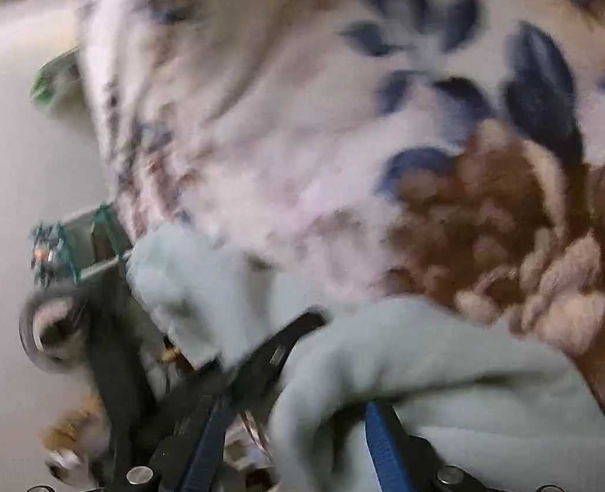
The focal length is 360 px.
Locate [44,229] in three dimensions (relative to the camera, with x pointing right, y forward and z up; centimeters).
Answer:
(-113.5, 130.1, 12.8)

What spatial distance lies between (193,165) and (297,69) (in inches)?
6.48

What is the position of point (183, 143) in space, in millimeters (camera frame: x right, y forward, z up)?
(-102, 298, 93)

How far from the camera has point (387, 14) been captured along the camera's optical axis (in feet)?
0.380

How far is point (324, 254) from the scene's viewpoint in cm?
20.9

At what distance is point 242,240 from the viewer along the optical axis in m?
0.283

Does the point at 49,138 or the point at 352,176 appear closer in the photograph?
the point at 352,176

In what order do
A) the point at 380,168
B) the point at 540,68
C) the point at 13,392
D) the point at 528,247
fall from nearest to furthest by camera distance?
the point at 540,68 → the point at 528,247 → the point at 380,168 → the point at 13,392

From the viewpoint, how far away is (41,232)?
1289 mm

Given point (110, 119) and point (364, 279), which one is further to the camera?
point (110, 119)

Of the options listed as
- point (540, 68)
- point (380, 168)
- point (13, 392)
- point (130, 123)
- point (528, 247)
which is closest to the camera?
point (540, 68)

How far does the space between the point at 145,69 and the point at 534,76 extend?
33.5cm

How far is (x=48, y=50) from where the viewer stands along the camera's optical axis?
4.440ft

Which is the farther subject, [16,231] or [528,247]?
[16,231]

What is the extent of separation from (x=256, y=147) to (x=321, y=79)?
7.4cm

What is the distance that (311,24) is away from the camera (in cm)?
14.5

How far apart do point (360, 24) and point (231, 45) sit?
9.9 centimetres

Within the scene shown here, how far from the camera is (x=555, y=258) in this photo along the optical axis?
10.2cm

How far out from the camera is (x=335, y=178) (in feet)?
0.581

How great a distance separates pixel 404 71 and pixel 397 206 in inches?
2.33

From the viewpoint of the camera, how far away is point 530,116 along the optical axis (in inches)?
3.67

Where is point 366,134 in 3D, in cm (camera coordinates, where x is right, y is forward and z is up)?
(2.8, 15.1, 4.9)

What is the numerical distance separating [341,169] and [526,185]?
0.294ft
